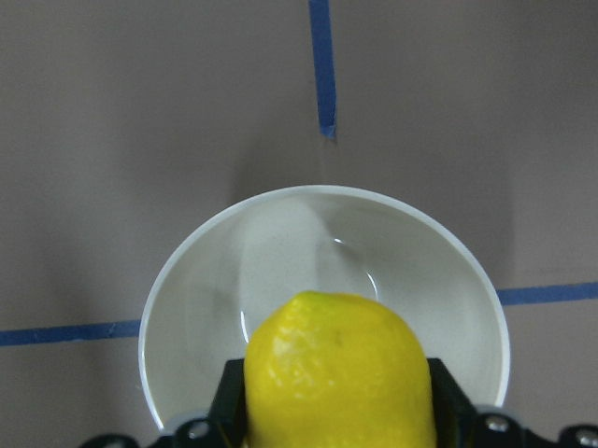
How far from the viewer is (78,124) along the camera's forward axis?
230 mm

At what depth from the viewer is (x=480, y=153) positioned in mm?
223

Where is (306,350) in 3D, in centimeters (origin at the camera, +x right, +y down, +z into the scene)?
(0.2, 3.7, 12.6)

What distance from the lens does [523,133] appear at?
21.9cm

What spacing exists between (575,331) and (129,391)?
0.261 m

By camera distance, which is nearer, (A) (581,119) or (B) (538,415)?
(A) (581,119)

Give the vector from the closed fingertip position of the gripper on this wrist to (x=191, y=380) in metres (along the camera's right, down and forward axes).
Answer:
(-0.064, 0.018, 0.048)

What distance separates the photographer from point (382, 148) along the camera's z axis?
22.5 centimetres

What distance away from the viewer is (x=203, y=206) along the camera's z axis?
0.236 metres

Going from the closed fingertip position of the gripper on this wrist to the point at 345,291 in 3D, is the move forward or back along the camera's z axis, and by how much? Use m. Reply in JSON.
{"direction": "forward", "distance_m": 0.081}

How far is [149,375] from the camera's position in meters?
0.183

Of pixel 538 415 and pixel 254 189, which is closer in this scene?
pixel 254 189

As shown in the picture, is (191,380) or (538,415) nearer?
(191,380)

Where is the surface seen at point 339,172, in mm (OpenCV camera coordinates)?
(20, -27, 228)

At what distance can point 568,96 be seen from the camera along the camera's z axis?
0.704 ft

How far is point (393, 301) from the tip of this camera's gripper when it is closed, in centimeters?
9.2

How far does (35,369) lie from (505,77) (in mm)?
312

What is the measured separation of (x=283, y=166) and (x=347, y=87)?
0.169 feet

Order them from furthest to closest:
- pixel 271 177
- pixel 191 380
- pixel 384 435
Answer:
1. pixel 271 177
2. pixel 191 380
3. pixel 384 435

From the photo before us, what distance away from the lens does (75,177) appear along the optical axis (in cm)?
23.7

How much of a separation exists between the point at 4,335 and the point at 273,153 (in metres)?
0.197

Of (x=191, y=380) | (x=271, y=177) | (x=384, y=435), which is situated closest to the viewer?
(x=384, y=435)

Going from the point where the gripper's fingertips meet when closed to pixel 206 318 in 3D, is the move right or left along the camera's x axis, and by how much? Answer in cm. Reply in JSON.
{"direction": "left", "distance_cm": 6.1}

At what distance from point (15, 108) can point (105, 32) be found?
0.065 metres

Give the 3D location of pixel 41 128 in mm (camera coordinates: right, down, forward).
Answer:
(-139, -51, 232)

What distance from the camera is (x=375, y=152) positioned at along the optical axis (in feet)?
0.739

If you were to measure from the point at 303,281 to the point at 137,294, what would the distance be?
9.6 cm
